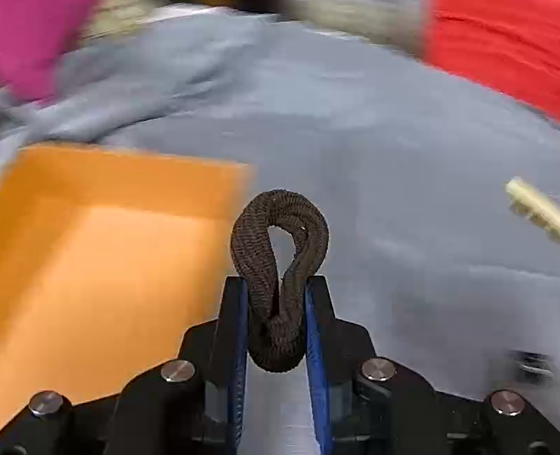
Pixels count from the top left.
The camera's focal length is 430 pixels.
The image puts the spot at pixel (313, 143) at a depth of 51.5 centimetres.
The image puts the spot at pixel (405, 311) at a depth of 32.2 centimetres.
The image puts the spot at pixel (185, 327) at a depth of 27.7 centimetres.
The image puts the spot at pixel (140, 219) at a depth of 35.4 centimetres.
